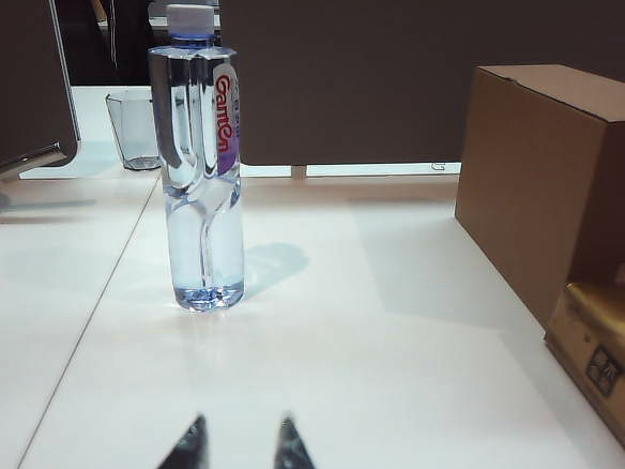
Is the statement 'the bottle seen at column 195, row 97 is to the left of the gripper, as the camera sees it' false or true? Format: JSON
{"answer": "true"}
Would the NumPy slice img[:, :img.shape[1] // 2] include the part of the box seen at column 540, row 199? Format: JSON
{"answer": "no"}
